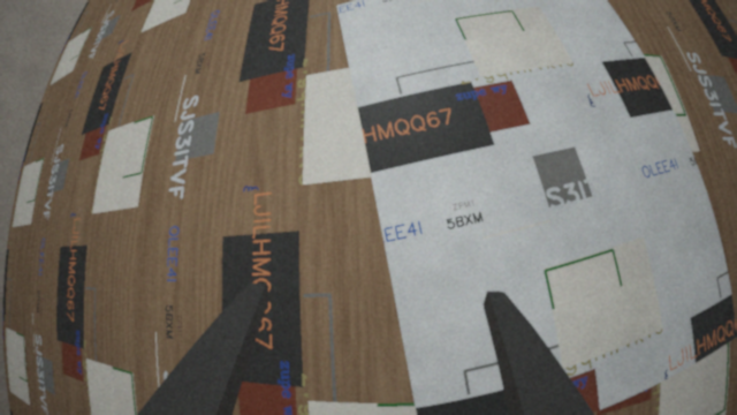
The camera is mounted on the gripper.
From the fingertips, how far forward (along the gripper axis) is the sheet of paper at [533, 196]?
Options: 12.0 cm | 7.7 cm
7.7 cm
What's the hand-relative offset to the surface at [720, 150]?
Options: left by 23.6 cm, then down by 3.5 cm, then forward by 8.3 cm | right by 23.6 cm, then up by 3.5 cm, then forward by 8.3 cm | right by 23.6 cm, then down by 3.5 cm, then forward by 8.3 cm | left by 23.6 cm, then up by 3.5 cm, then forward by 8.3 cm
right by 23.6 cm, then up by 3.5 cm, then forward by 8.3 cm
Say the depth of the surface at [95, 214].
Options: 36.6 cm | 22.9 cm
22.9 cm
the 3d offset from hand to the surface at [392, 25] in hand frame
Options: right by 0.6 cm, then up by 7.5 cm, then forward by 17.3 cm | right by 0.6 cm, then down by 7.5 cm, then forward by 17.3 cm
right by 0.6 cm, then up by 7.5 cm, then forward by 17.3 cm
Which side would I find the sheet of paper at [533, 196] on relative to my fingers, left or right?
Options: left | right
right
